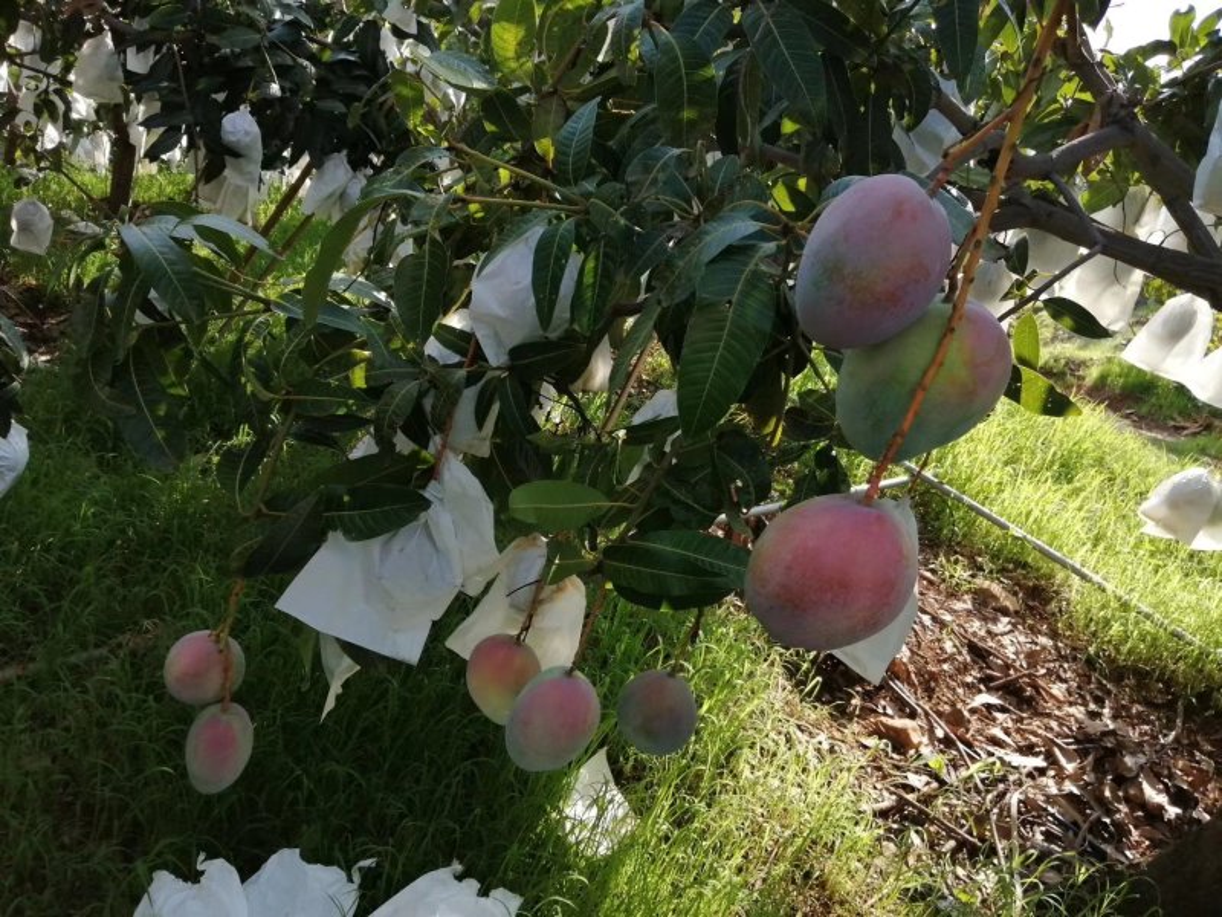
Can I get the width of the green leaf at (724, 341)? Reply in plain English.
=> For the green leaf at (724, 341), the width is 5.3cm.
Compare the depth of the green leaf at (724, 341) and the mango at (871, 263). Which is farther? Reply in plain English.
=> Between the mango at (871, 263) and the green leaf at (724, 341), the one that lies farther from the camera is the green leaf.
Not the length, the width: how wide is the mango at (871, 263)? Reply in plain English.
=> Edge to edge, the mango at (871, 263) spans 8.0cm.
What does the mango cluster at (877, 387) measure lengthwise? Reply in plain English.
=> Based on the photo, the length of the mango cluster at (877, 387) is estimated at 27.9cm.
depth from camera for the mango cluster at (877, 387)
Reply in plain English.
=> In camera coordinates, the mango cluster at (877, 387) has a depth of 98.1cm.
